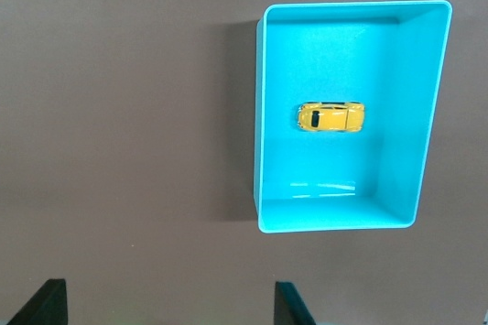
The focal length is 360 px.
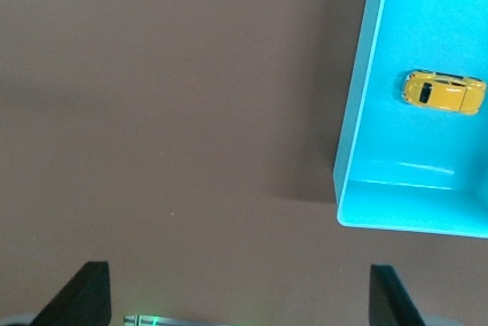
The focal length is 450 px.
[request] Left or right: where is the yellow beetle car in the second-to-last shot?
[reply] right
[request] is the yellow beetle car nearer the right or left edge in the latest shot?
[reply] right
